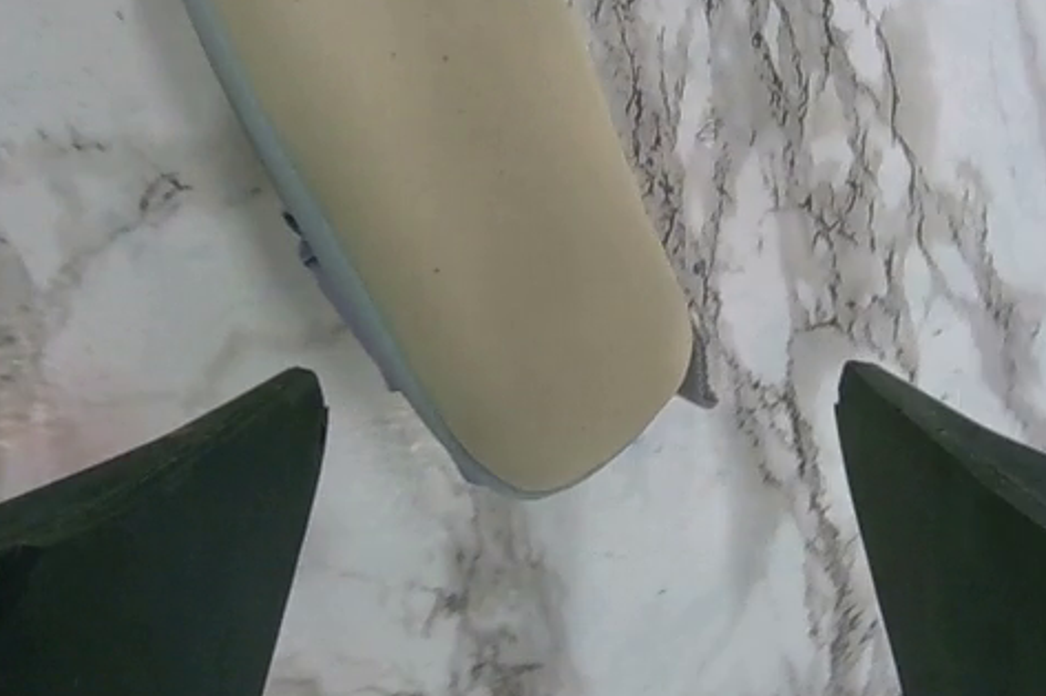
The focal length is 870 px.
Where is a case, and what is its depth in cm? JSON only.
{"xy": [410, 113], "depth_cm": 16.6}
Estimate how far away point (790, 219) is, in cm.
28.1
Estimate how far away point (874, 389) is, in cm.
12.9
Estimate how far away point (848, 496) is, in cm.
30.2
